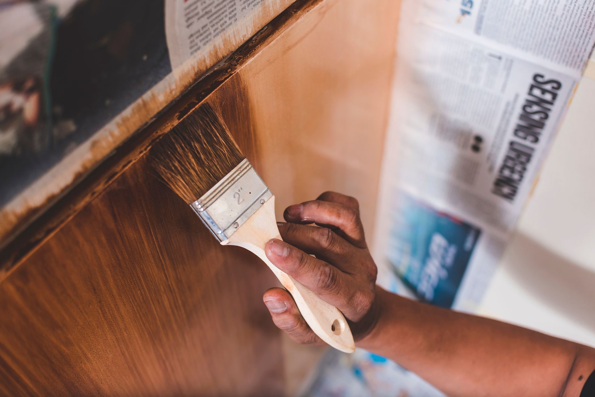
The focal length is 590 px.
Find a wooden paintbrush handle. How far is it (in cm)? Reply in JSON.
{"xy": [301, 294], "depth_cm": 43.7}
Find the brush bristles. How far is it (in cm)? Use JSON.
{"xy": [196, 154], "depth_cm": 39.8}
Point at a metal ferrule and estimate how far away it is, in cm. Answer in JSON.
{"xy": [232, 201], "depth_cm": 40.2}
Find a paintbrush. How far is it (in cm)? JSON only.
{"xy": [235, 204], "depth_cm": 40.3}
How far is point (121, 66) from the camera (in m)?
0.355
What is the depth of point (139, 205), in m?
0.395
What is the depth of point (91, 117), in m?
0.349
